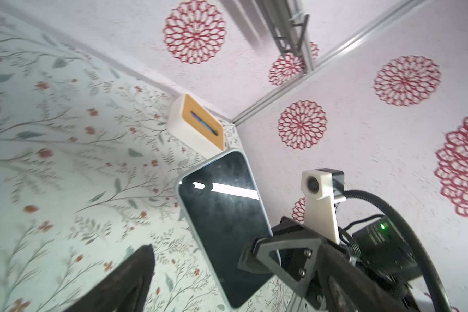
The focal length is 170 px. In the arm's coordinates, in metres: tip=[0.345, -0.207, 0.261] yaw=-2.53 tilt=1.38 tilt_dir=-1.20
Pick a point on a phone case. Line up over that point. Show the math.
Phone case: at (228, 151)
Where the gripper would land: (59, 306)
Offset right in the picture: about 0.008 m
Offset up in the picture: about 0.091 m
Picture right, in the arm's axes = (cos(yaw), sin(yaw)) = (cos(-2.53), sin(-2.53)) = (-0.819, -0.574)
Picture up, in the arm's axes = (-sin(yaw), cos(yaw)) = (0.574, -0.819)
Move = offset right * picture right + offset up * picture up = 0.008 * (-0.819, -0.574) + 0.091 * (0.574, -0.819) = (0.046, -0.079) m
Goal = tip + move = (0.345, -0.207) + (0.046, -0.079) = (0.391, -0.286) m
Distance to move = sqrt(0.046^2 + (-0.079)^2) = 0.091 m
Lined up before the move (within 0.02 m)? 0.091 >= 0.02, so no
